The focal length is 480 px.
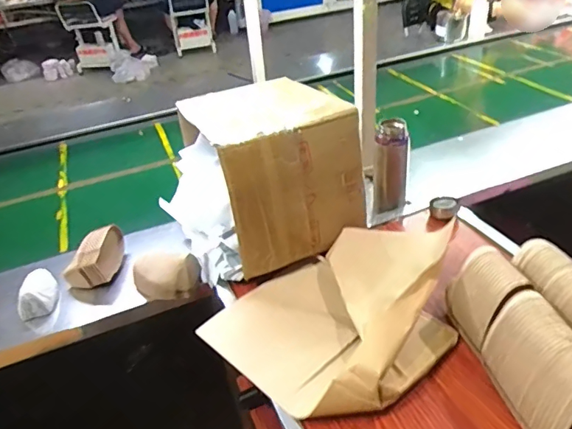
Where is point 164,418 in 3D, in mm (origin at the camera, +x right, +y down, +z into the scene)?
(-446, 744, 1746)

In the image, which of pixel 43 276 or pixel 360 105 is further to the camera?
pixel 360 105

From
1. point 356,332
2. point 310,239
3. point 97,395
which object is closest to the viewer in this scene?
point 356,332

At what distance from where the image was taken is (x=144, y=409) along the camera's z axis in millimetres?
1715

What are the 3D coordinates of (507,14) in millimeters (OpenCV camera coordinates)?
(1164, -1053, 2489)

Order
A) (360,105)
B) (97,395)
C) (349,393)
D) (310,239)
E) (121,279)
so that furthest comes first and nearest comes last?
(97,395) → (360,105) → (121,279) → (310,239) → (349,393)

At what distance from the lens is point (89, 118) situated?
178.2 centimetres

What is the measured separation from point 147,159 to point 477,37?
165.8cm

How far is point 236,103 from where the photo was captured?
1.01 m

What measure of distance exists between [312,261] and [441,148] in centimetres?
68.0

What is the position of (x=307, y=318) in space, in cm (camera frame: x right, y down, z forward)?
(4.0, 19.3, 88.1)

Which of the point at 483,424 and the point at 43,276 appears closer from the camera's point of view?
the point at 483,424

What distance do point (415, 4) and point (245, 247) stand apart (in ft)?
7.25

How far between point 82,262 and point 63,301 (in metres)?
0.09

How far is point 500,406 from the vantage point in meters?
0.71

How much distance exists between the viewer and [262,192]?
0.87 meters

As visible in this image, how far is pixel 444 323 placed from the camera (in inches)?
32.78

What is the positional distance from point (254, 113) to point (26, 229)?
892 millimetres

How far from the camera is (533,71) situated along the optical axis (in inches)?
73.58

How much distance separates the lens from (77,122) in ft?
5.72

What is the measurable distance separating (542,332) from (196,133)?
794 mm

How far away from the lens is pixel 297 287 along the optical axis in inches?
37.38

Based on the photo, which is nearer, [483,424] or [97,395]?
[483,424]
